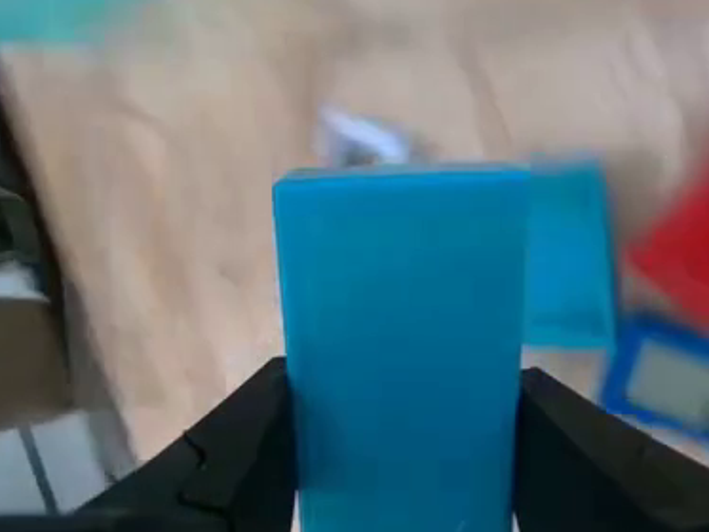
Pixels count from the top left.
What's the depth of point x=177, y=445 in this frame? No need to be exact. approximately 3 inches
From where this photo was taken, how far away is point x=466, y=16? No need to be exact. approximately 9 inches
Which has the larger depth value, point x=162, y=436 or point x=481, y=363? point x=162, y=436
how far away is point x=535, y=132 from the camera in this shot
No need to be exact. approximately 9 inches
Point x=506, y=105 and point x=491, y=434: which is further from the camera? point x=506, y=105
Roughly how far is point x=506, y=105 from point x=481, y=363 in the actual scene? No need to be exact. approximately 6 inches
If you measured straight from point x=491, y=434 to point x=535, y=132 with a ruler, what would you get? No need to be exact. approximately 6 inches
